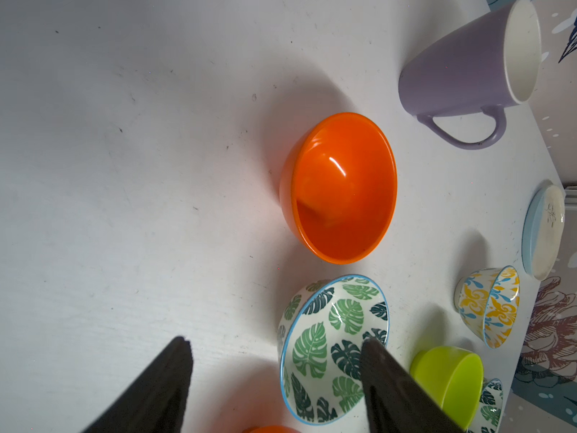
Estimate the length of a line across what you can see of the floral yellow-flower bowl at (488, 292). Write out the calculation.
Real span ~ 11.1 cm
Edges: (486, 269), (486, 344)
Span in pixels = 344 - 269 = 75 px
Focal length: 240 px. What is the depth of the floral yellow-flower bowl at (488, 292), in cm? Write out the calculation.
Depth = focal length * real span / span in pixels = 240 * 11.1 / 75 = 35.5 cm
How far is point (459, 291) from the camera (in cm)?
39.5
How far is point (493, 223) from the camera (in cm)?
45.1
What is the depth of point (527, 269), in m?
0.543
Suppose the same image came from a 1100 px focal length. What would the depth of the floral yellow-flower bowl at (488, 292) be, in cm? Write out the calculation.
Depth = focal length * real span / span in pixels = 1100 * 11.1 / 75 = 162.8 cm
